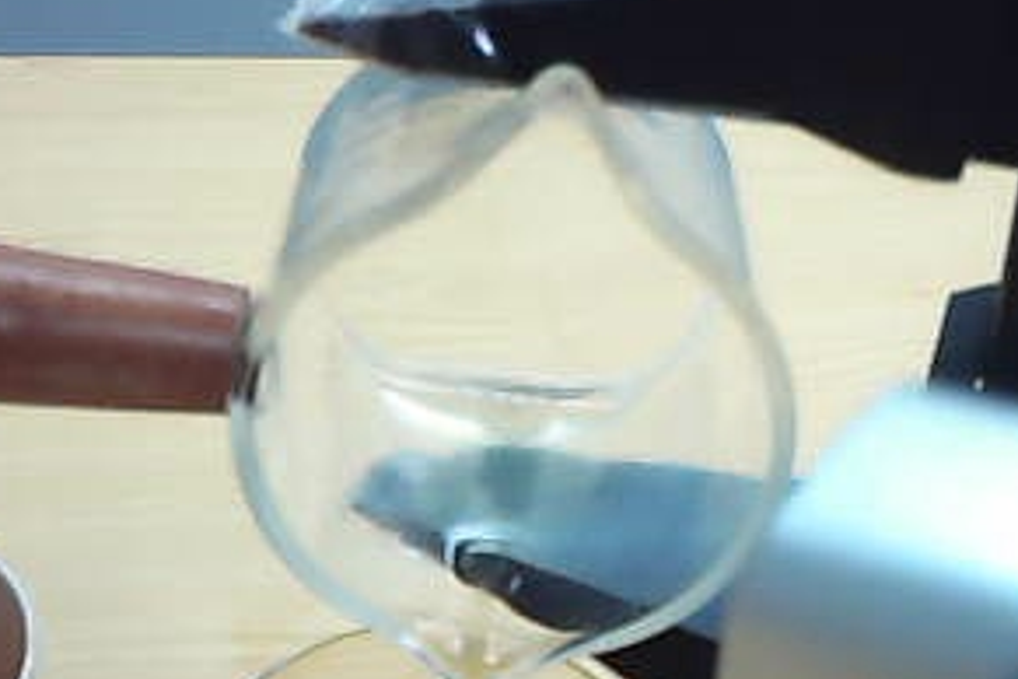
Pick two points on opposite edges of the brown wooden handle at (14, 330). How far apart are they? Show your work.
Physical span ≈ 1.6 cm
Edge pixels: (8, 400), (23, 250)
Span in the image = sqrt((23 - 8)^2 + (400 - 250)^2) = 151 px
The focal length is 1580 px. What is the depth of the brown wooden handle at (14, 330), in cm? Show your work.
Depth = focal length * physical span / span in the image = 1580 * 1.6 / 151 = 16.7 cm
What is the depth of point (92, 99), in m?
0.662
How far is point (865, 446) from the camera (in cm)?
9.7
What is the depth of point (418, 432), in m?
0.183
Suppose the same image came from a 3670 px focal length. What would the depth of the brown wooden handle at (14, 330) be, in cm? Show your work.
Depth = focal length * physical span / span in the image = 3670 * 1.6 / 151 = 38.9 cm
